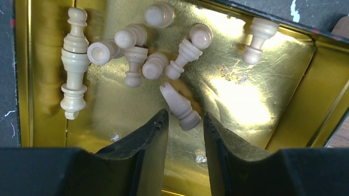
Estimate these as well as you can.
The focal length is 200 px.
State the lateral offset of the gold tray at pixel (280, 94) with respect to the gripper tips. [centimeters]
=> Right 7.3 centimeters.
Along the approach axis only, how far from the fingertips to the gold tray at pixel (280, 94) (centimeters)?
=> 1.1 centimeters.
